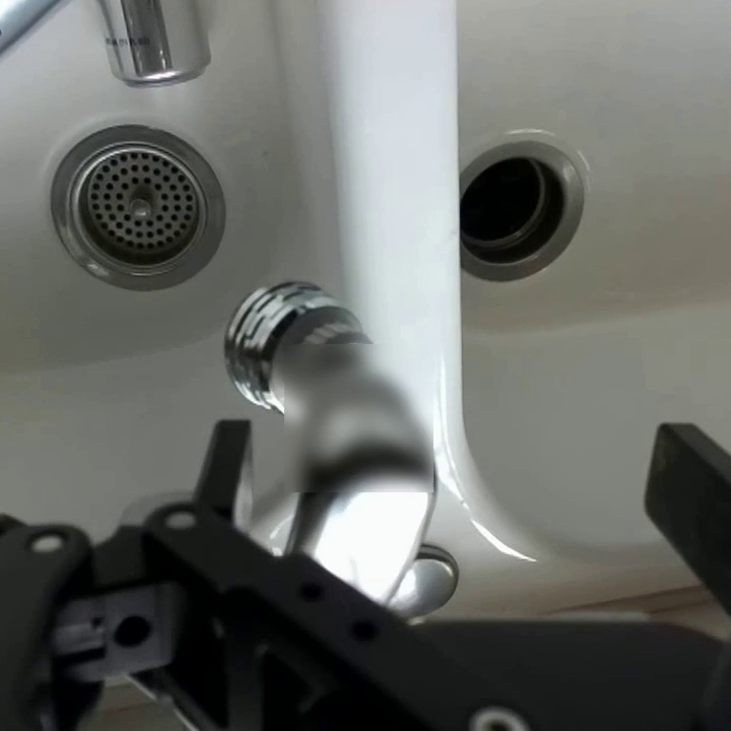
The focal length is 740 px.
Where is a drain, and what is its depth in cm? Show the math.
Location: (135, 184)
Opposite edges: (52, 208), (223, 208)
Apparent size = 223 - 52 = 171 px
Actual size ≈ 11.5 cm
Distance = focal length * actual size / apparent size = 740 * 11.5 / 171 = 49.8 cm
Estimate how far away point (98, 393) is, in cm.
53.4
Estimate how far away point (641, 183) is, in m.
0.60
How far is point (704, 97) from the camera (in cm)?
56.7
